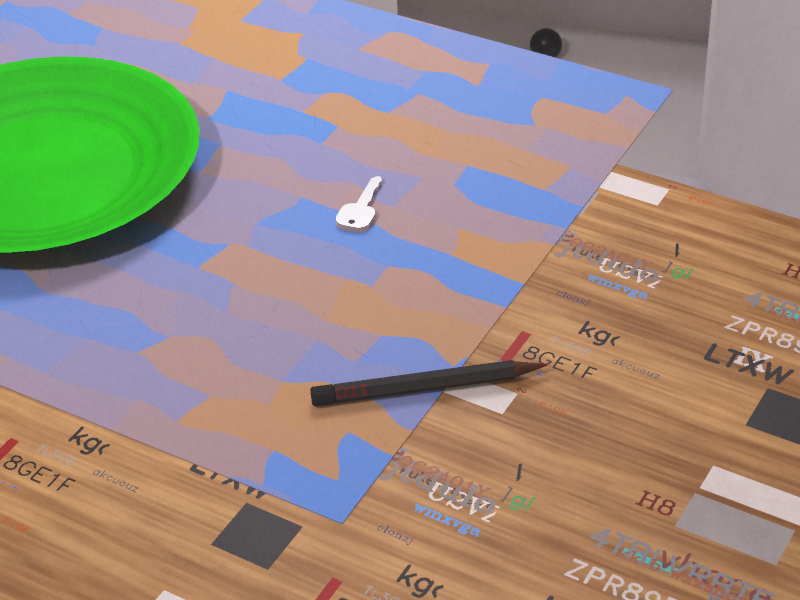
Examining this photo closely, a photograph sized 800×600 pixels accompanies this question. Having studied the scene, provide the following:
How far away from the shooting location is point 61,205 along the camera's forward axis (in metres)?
1.025

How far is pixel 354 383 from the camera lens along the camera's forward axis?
89.7 cm

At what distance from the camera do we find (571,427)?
0.882 m

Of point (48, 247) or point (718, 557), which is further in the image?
point (48, 247)

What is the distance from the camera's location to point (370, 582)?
81.3 centimetres

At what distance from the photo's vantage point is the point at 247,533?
83.8 centimetres

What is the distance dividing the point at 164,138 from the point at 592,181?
0.253 m

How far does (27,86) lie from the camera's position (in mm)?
1100

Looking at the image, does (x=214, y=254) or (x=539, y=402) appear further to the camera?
(x=214, y=254)

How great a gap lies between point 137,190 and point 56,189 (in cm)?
5.1

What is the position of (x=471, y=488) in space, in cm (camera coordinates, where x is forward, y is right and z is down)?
(85.4, 3.4, 9.0)

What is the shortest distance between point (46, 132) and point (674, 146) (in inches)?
50.15

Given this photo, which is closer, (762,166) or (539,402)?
(539,402)

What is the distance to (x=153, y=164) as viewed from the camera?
3.416 feet

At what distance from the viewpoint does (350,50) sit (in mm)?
1142

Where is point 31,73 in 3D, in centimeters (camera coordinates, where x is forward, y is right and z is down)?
(110.4, -22.8, -14.0)

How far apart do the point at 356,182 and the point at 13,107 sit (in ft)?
0.737

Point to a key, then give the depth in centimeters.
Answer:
(359,211), 101.1 centimeters
